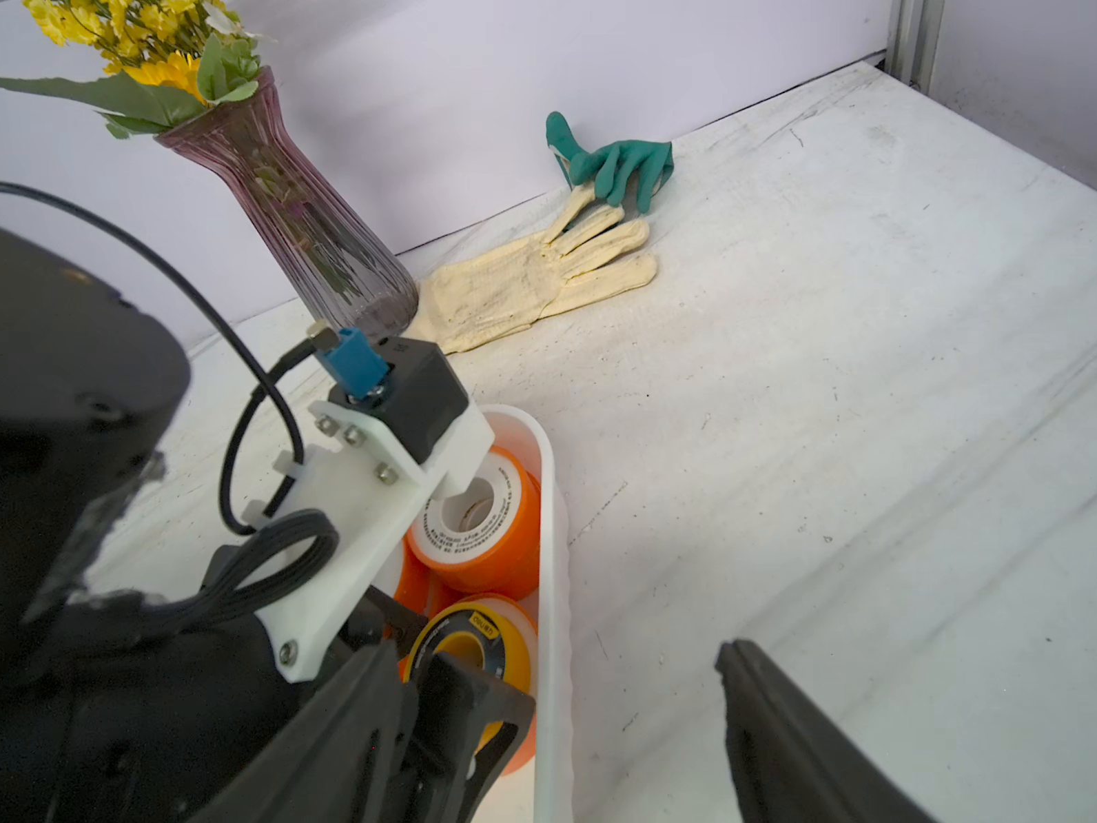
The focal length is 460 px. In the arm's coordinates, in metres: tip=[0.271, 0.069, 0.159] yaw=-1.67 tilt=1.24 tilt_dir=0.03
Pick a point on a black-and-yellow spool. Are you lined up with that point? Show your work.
Black-and-yellow spool: pixel (484, 630)
Spot straight below the gripper: (675, 772)
Gap right in the picture ≈ -0.071 m
Gap up in the picture ≈ 0.046 m
Picture right, in the arm's axes = (cos(yaw), sin(yaw)) = (cos(-1.67), sin(-1.67)) = (-0.099, -0.995)
Picture up, in the arm's axes = (-sin(yaw), cos(yaw)) = (0.995, -0.099)
Move = gap right * picture right + gap up * picture up = -0.071 * (-0.099, -0.995) + 0.046 * (0.995, -0.099) = (0.053, 0.066) m
Goal = tip + move = (0.271, 0.069) + (0.053, 0.066) = (0.324, 0.135) m
Distance to move = sqrt(0.053^2 + 0.066^2) = 0.085 m
Lined up (within 0.02 m)? 0.085 >= 0.02, so no
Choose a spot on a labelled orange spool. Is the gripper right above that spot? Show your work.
Labelled orange spool: pixel (474, 535)
Spot straight below the gripper: (675, 772)
Gap right in the picture ≈ -0.076 m
Gap up in the picture ≈ 0.087 m
Picture right, in the arm's axes = (cos(yaw), sin(yaw)) = (cos(-1.67), sin(-1.67)) = (-0.099, -0.995)
Picture up, in the arm's axes = (-sin(yaw), cos(yaw)) = (0.995, -0.099)
Move = gap right * picture right + gap up * picture up = -0.076 * (-0.099, -0.995) + 0.087 * (0.995, -0.099) = (0.094, 0.067) m
Goal = tip + move = (0.271, 0.069) + (0.094, 0.067) = (0.365, 0.136) m
Distance to move = sqrt(0.094^2 + 0.067^2) = 0.115 m
Lined up (within 0.02 m)? 0.115 >= 0.02, so no
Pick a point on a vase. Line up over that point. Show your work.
Vase: pixel (355, 285)
Spot straight below the gripper: (675, 772)
Gap right in the picture ≈ -0.227 m
Gap up in the picture ≈ 0.345 m
Picture right, in the arm's axes = (cos(yaw), sin(yaw)) = (cos(-1.67), sin(-1.67)) = (-0.099, -0.995)
Picture up, in the arm's axes = (-sin(yaw), cos(yaw)) = (0.995, -0.099)
Move = gap right * picture right + gap up * picture up = -0.227 * (-0.099, -0.995) + 0.345 * (0.995, -0.099) = (0.366, 0.192) m
Goal = tip + move = (0.271, 0.069) + (0.366, 0.192) = (0.637, 0.261) m
Distance to move = sqrt(0.366^2 + 0.192^2) = 0.413 m
Lined up before the move (within 0.02 m)? 0.413 >= 0.02, so no
